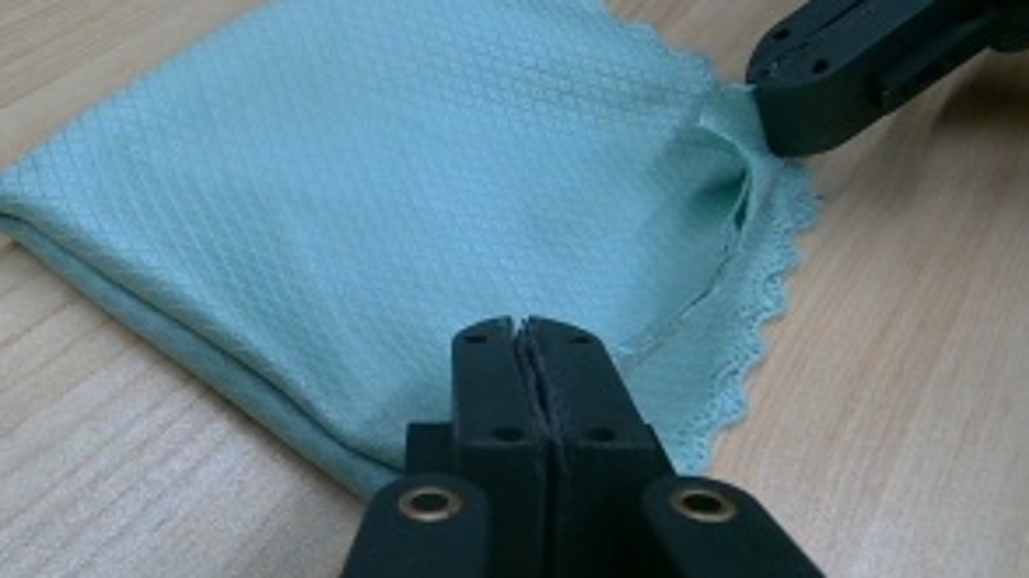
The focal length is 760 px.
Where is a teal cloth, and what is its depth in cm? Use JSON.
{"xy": [435, 155], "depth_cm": 14.5}
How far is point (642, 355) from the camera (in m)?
0.13
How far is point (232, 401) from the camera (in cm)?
11.4
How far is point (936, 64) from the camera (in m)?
0.14
